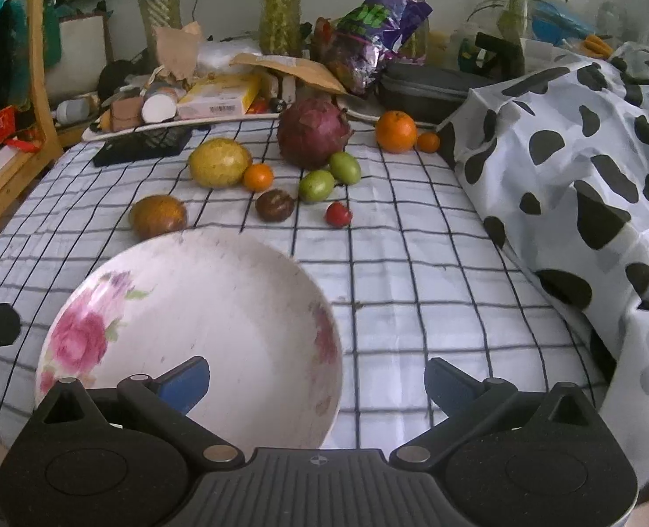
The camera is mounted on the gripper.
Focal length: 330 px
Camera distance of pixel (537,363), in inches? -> 8 in
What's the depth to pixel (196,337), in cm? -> 20 cm
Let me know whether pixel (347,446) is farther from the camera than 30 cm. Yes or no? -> no
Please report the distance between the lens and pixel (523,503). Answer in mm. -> 35 mm
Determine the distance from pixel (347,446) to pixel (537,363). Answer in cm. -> 15 cm
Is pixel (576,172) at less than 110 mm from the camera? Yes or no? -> no
